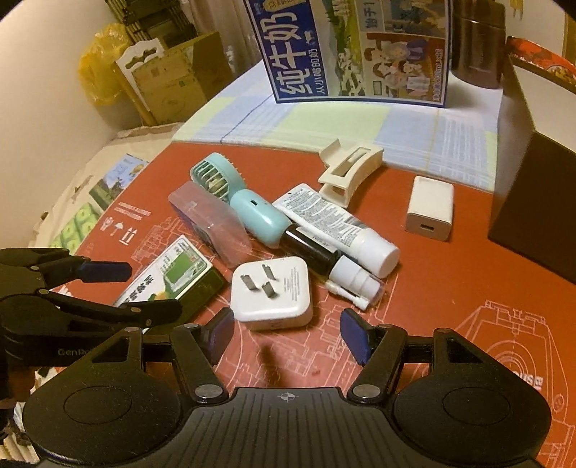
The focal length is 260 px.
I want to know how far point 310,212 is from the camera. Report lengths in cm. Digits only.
25.4
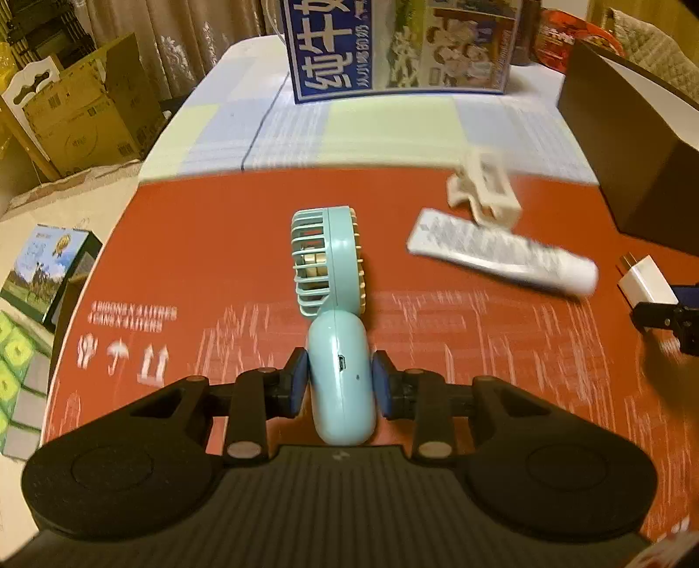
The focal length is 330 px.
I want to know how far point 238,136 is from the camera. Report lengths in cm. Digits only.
31.7
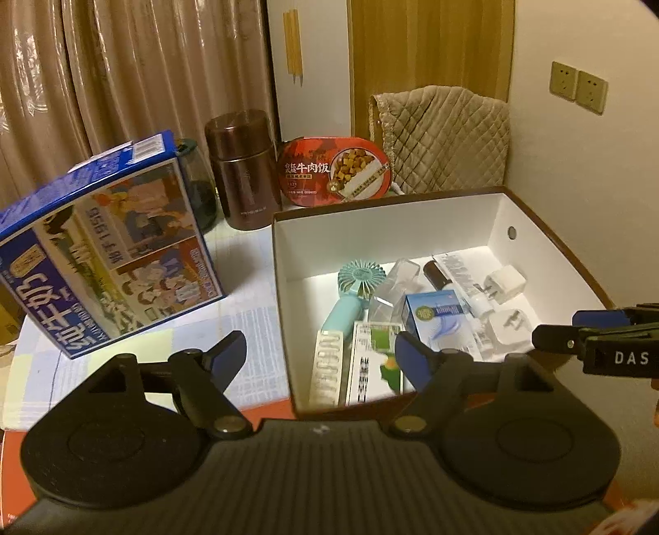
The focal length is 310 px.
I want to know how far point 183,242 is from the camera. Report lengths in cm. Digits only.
33.6
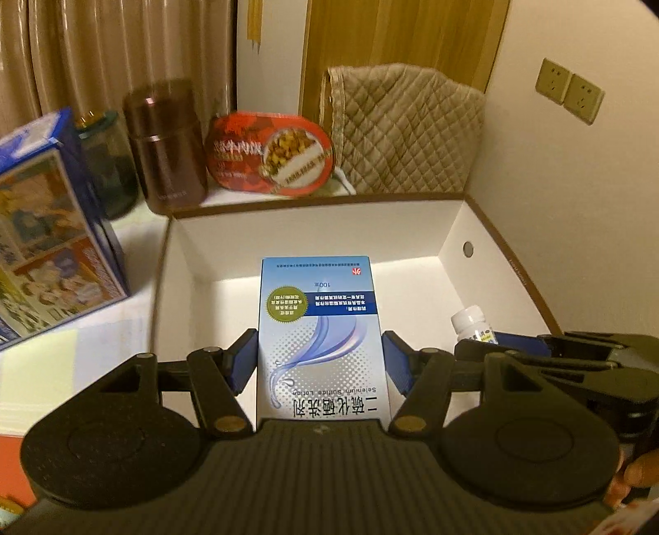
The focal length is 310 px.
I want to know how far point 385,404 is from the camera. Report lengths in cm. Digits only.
11.9
